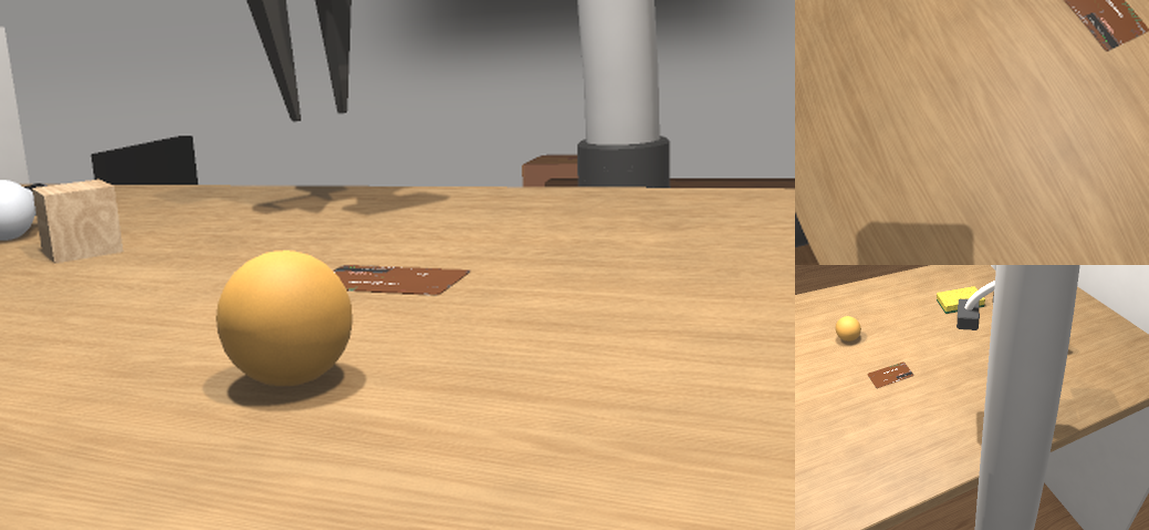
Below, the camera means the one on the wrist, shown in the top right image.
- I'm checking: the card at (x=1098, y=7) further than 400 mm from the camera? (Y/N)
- N
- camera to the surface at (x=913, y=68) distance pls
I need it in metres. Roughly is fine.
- 0.21 m
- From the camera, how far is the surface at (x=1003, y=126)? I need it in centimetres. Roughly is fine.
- 19 cm
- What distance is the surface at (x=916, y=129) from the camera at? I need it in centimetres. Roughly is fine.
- 20 cm
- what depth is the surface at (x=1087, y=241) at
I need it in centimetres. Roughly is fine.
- 17 cm
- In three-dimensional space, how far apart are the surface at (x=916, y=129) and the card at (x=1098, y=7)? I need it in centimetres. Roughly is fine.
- 18 cm
